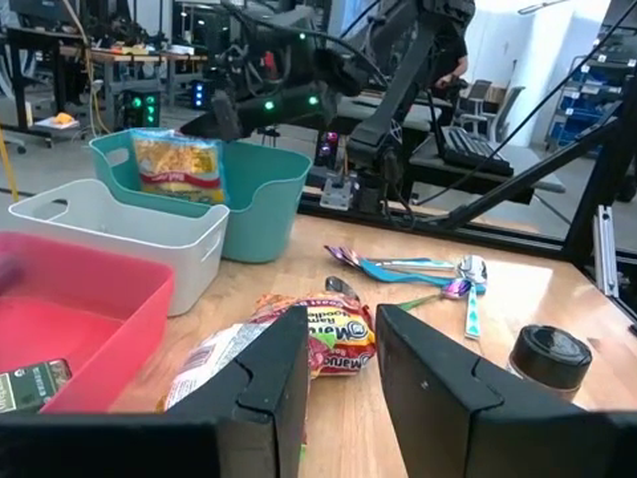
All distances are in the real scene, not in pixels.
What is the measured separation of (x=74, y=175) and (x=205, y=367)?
132.50 inches

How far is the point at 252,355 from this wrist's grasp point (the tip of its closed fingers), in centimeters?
3.8

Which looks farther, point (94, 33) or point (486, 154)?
point (94, 33)

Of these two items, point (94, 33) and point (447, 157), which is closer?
point (447, 157)

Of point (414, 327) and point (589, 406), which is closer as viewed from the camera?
point (414, 327)

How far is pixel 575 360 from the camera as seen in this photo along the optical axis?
27.6 centimetres

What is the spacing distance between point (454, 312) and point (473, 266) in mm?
121

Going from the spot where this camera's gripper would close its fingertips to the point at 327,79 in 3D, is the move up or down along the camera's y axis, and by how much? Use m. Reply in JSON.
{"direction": "up", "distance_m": 0.235}

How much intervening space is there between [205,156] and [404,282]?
308mm

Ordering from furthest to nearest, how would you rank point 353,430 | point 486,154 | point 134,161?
1. point 486,154
2. point 134,161
3. point 353,430

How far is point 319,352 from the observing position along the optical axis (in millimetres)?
357

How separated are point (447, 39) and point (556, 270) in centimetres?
40.8

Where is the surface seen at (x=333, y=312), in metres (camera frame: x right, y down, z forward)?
(0.013, 0.067, 0.389)

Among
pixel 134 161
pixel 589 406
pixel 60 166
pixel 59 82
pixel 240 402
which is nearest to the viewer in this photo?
pixel 240 402

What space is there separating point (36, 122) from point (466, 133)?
4.00 m

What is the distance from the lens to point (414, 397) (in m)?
0.08

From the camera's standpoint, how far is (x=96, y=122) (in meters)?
4.12

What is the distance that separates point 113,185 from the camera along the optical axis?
0.51 metres

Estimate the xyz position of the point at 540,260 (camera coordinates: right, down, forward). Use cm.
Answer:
(36.9, 3.7, 73.1)

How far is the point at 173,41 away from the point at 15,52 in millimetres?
2160

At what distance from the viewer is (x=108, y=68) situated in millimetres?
4208

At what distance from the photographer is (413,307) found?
0.52 m

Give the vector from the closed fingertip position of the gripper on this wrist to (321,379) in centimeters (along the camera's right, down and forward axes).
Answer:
(-0.2, 10.2, 26.4)

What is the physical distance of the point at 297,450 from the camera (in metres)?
0.08

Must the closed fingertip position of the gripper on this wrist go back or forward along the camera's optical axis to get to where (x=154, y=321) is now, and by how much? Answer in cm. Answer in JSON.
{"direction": "forward", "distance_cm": 23.9}

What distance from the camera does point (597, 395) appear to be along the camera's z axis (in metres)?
0.42

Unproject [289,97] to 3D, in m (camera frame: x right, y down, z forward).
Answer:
(-0.038, -0.182, 0.555)
